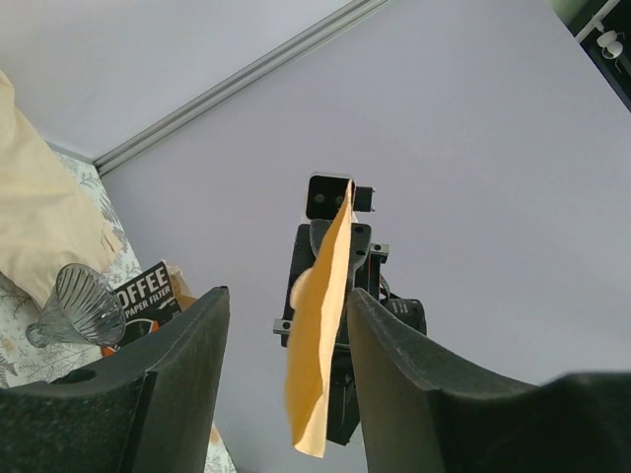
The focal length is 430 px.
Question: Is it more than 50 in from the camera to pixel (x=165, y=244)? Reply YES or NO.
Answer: NO.

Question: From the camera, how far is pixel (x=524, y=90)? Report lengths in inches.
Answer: About 33.0 in from the camera.

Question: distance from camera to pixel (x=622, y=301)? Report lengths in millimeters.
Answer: Around 785 mm.

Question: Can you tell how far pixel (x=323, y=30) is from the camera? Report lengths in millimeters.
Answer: I'd estimate 873 mm.

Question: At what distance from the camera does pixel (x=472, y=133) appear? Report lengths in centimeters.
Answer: Roughly 84.3 cm from the viewpoint.

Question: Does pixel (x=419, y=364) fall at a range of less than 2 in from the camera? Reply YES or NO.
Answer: NO.

